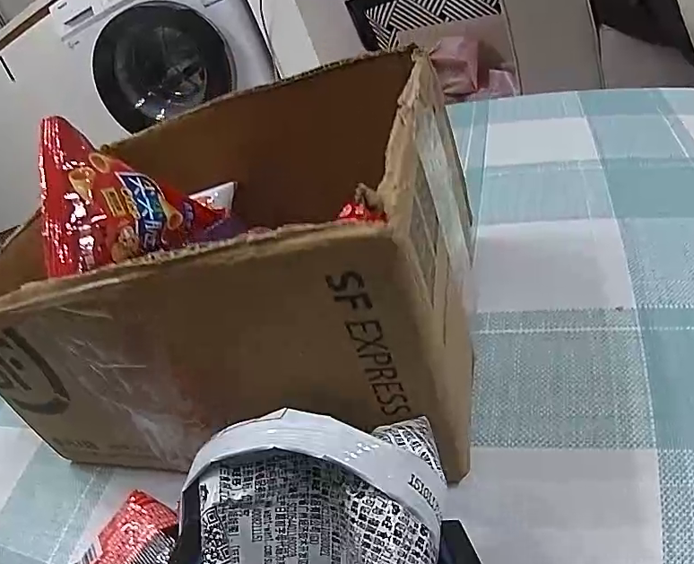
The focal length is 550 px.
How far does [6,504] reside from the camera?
220mm

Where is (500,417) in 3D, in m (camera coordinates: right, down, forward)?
(0.052, 0.044, 0.177)

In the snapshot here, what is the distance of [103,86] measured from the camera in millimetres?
1491

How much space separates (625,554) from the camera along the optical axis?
0.409 feet

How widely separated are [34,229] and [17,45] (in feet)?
5.862

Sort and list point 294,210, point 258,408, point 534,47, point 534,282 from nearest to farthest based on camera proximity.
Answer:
point 258,408 → point 534,282 → point 294,210 → point 534,47

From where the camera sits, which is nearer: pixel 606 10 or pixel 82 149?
pixel 82 149

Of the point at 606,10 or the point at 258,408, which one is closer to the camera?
the point at 258,408

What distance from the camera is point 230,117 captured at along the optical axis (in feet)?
0.842

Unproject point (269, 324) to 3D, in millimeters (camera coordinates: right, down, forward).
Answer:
(-19, 10, 132)

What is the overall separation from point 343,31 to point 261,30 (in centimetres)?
30.9

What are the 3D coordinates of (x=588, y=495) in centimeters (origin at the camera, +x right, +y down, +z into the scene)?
(7.3, 6.0, 14.4)

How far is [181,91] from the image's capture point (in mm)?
1563

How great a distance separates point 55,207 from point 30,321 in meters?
0.049

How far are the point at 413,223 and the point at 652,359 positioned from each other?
0.370 feet

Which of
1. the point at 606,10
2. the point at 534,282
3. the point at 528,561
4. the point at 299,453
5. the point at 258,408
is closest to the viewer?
the point at 299,453

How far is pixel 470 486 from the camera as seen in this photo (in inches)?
6.26

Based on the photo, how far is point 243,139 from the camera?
26.3 centimetres

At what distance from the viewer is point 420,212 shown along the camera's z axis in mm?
140

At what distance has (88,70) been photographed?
1.494 meters

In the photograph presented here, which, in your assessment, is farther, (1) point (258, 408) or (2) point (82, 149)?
(2) point (82, 149)

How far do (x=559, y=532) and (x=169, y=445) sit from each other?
0.136 metres

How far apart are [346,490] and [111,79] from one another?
1.690m
